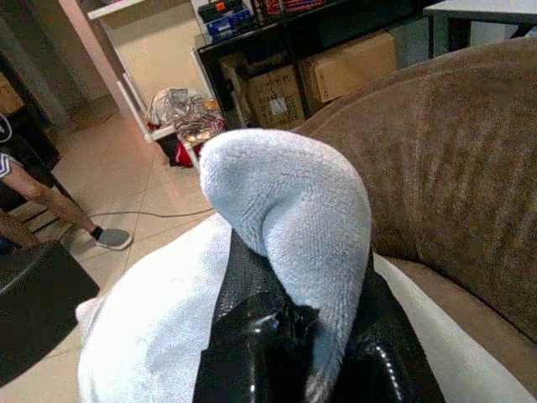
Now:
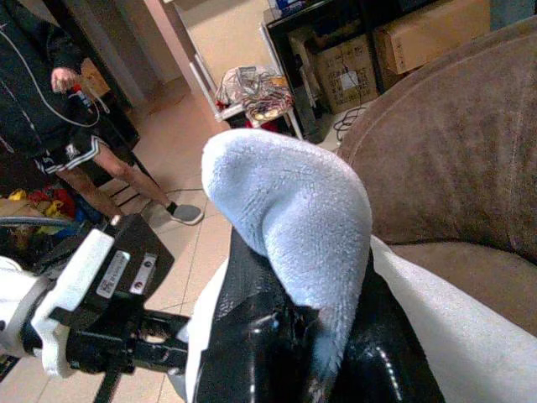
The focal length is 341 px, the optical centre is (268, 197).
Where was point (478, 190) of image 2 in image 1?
[389, 208]
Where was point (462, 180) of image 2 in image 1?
[376, 200]
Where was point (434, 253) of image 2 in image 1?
hidden
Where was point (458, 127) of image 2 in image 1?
[370, 152]
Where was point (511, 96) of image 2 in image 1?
[410, 127]
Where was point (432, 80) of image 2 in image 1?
[347, 110]
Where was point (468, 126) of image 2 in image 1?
[378, 152]
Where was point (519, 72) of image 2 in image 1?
[415, 107]
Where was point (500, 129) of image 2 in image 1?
[403, 155]
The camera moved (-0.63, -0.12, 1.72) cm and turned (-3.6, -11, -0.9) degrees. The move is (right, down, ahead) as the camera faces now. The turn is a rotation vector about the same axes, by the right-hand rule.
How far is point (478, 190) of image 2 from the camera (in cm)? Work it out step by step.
Match in image 1: (389, 208)
Lens distortion: small
Corrected for the turn = (389, 208) rotated by (3.6, 11, 0.9) degrees = (469, 189)
Disparity in x = 469 - 478 = -9 px, too small to triangulate
Depth by eye ≈ 56.7 cm
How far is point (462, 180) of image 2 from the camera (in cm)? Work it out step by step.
Match in image 1: (376, 200)
Lens distortion: small
Corrected for the turn = (376, 200) rotated by (3.6, 11, 0.9) degrees = (454, 180)
Disparity in x = 454 - 462 = -8 px, too small to triangulate
Depth by eye ≈ 57.6 cm
